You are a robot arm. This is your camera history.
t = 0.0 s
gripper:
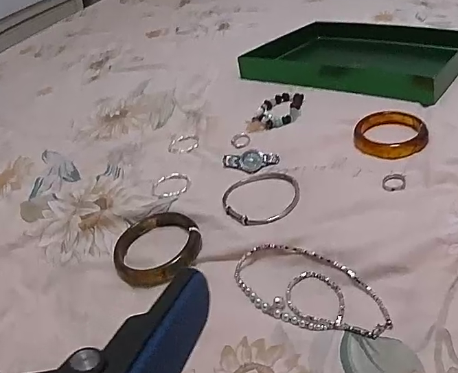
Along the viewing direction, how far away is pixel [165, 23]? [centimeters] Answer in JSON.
{"estimate_cm": 109.2}
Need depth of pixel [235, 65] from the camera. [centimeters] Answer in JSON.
{"estimate_cm": 67.3}
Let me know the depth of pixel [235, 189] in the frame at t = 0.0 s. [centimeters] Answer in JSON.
{"estimate_cm": 39.2}
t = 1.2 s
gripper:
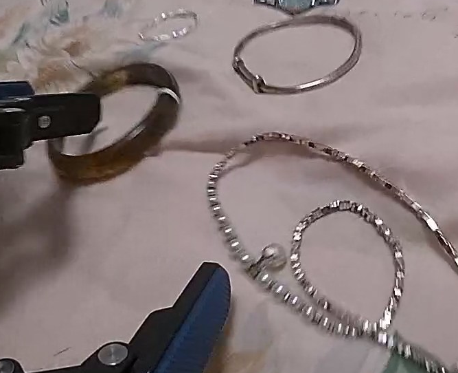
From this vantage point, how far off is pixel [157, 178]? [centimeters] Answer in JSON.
{"estimate_cm": 17.8}
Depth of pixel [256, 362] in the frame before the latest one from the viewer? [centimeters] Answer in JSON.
{"estimate_cm": 24.2}
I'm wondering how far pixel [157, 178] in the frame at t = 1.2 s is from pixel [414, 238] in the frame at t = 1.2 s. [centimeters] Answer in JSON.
{"estimate_cm": 10.5}
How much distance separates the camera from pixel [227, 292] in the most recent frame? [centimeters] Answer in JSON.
{"estimate_cm": 12.2}
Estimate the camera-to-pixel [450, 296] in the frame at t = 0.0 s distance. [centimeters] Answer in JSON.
{"estimate_cm": 23.3}
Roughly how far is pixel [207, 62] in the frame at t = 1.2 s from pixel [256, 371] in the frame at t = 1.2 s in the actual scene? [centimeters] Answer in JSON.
{"estimate_cm": 15.9}
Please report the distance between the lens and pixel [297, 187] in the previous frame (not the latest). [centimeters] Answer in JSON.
{"estimate_cm": 37.3}
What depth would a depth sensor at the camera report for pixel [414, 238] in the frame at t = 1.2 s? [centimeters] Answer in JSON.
{"estimate_cm": 12.4}
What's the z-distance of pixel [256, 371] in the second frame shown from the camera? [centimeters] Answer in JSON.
{"estimate_cm": 11.7}
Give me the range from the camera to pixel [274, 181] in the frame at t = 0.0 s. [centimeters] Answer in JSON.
{"estimate_cm": 38.6}
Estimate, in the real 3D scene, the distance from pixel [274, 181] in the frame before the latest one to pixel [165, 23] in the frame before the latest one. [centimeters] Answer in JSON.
{"estimate_cm": 85.6}
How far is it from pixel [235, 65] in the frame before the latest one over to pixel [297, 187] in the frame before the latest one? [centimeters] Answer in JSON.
{"estimate_cm": 36.2}
